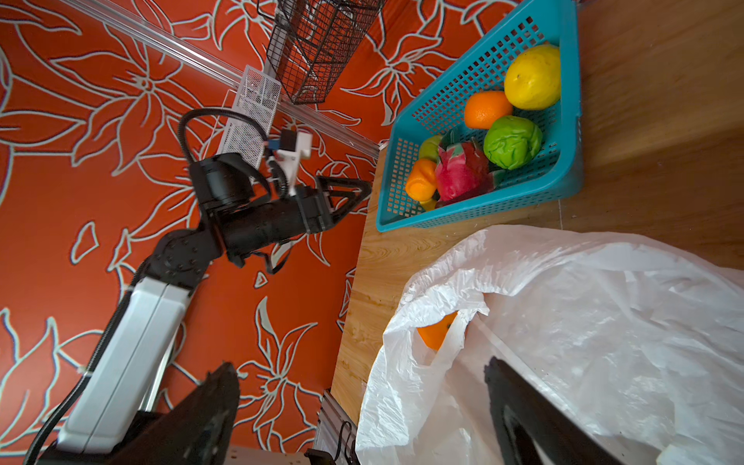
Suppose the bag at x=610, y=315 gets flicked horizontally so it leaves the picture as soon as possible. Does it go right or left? right
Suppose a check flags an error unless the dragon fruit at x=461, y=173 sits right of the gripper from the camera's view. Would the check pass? yes
